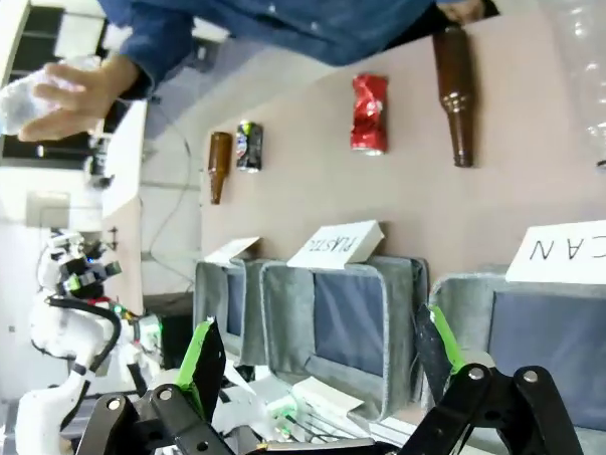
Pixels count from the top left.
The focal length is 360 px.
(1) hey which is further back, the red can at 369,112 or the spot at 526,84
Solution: red can at 369,112
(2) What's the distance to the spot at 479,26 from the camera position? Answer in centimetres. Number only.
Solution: 41.6
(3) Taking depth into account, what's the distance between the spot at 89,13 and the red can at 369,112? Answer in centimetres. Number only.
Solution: 455.3
